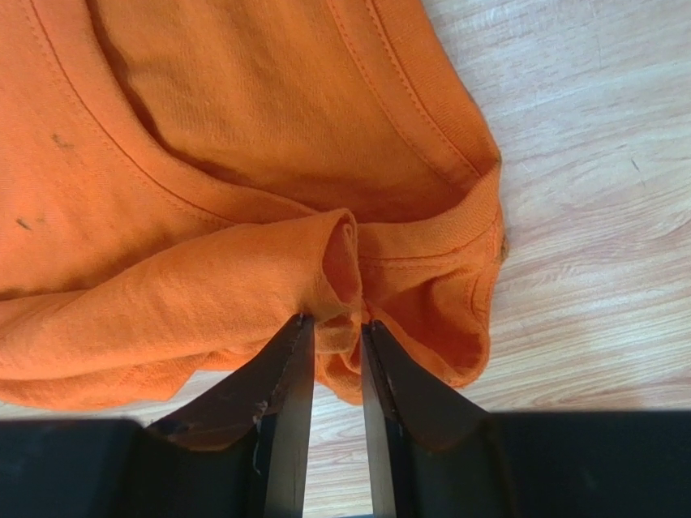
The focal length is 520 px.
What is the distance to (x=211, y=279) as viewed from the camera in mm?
170

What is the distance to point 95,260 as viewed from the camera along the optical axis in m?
0.203

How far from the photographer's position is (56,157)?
17.6 centimetres

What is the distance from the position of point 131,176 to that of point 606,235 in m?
0.162

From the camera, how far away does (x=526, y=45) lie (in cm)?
14.6

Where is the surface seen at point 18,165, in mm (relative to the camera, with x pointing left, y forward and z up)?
(115, 181, 33)

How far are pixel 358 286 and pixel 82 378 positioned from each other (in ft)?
0.450

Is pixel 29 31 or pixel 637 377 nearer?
pixel 29 31

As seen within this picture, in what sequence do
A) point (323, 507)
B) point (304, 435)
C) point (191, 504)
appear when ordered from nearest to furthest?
1. point (191, 504)
2. point (304, 435)
3. point (323, 507)

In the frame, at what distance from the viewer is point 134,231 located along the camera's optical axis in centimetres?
19.2

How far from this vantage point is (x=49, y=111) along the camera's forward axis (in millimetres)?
166

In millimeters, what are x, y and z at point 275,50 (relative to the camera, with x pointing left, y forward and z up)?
(20, 150, 60)

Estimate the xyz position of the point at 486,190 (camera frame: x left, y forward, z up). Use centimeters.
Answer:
(-4.1, 15.3, 2.0)

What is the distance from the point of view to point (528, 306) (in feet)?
0.652

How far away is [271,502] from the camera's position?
0.074 m

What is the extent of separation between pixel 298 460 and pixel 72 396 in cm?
15.3

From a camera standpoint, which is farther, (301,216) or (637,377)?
(637,377)

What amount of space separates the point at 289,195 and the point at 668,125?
0.384ft

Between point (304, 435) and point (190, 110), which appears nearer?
point (304, 435)

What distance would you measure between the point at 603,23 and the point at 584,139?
0.107 ft

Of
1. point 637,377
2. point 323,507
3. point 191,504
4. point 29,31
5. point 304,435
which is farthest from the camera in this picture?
point 323,507

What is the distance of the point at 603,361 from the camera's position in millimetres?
211
